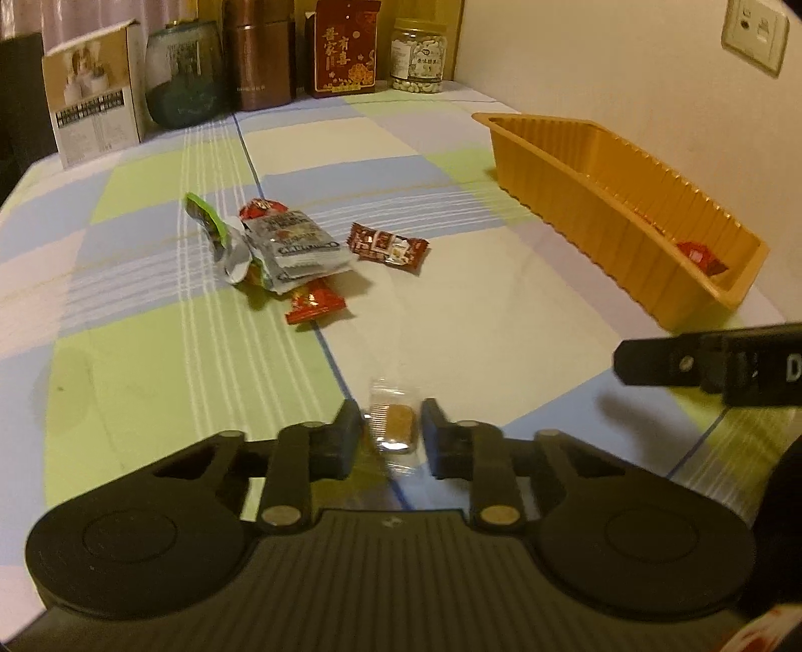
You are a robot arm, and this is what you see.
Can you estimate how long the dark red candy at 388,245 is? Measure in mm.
Roughly 54mm.
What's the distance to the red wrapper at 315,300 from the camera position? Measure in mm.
Roughly 200mm.
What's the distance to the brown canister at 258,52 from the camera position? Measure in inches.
Roughly 16.4in.
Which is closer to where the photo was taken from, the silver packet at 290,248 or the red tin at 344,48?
The silver packet.
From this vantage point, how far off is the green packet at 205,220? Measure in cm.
Roughly 22.8cm.
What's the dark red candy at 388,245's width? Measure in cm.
Roughly 2.1cm.
